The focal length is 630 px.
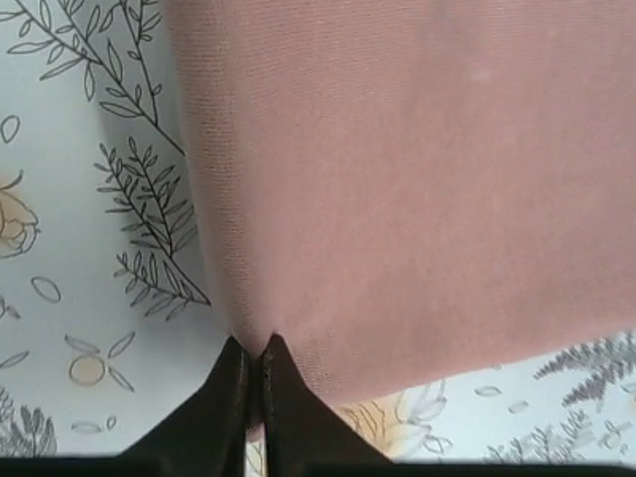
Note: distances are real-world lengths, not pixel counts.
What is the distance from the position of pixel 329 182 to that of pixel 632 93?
0.087m

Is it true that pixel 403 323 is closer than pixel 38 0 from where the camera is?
No

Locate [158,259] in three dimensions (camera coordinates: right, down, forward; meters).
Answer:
(-0.040, 0.005, 0.153)

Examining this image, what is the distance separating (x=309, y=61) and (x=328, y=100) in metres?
0.010

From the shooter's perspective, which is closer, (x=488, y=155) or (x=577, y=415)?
(x=488, y=155)

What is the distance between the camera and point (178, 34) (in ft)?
0.437

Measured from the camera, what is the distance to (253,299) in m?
0.159

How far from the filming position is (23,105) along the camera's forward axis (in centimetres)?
13.1

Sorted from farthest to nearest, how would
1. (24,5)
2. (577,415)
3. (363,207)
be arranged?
(577,415), (363,207), (24,5)

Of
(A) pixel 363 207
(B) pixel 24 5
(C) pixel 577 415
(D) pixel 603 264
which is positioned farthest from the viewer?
(C) pixel 577 415

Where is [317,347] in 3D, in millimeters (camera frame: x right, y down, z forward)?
(0, 30, 171)

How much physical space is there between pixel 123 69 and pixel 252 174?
37 millimetres

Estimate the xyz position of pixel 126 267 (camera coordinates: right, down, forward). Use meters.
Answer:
(-0.047, 0.007, 0.151)

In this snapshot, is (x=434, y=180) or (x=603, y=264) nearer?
(x=434, y=180)

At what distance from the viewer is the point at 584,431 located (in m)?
0.226

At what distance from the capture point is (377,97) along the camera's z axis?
0.154 m

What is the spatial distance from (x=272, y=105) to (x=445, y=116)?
0.046 m

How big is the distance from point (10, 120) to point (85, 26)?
26 millimetres

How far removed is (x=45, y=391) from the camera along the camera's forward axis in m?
0.157

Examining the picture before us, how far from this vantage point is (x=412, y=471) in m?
0.033

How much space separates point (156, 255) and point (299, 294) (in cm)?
3.8

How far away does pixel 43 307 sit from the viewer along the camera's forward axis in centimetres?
14.8

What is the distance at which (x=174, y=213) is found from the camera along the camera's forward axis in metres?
0.150
